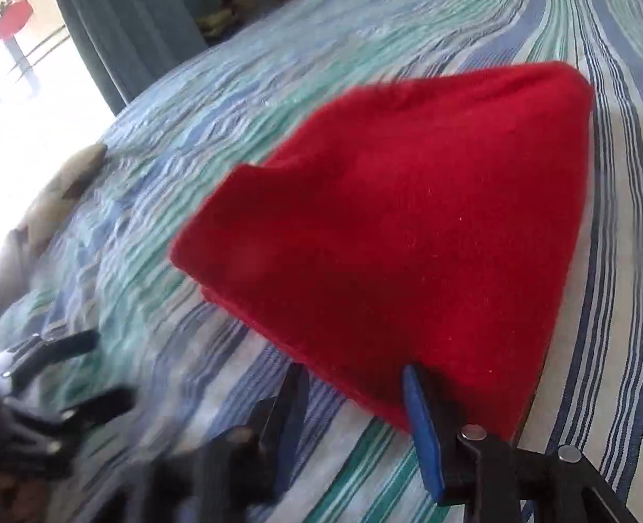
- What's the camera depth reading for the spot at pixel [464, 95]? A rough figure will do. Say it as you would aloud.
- twenty centimetres
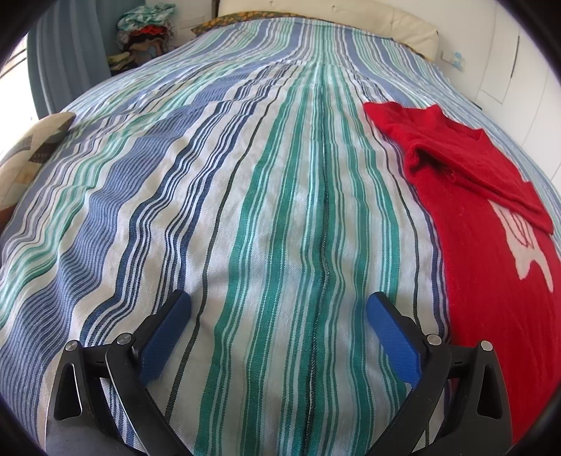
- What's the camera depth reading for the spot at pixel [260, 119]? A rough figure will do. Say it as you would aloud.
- nineteen centimetres
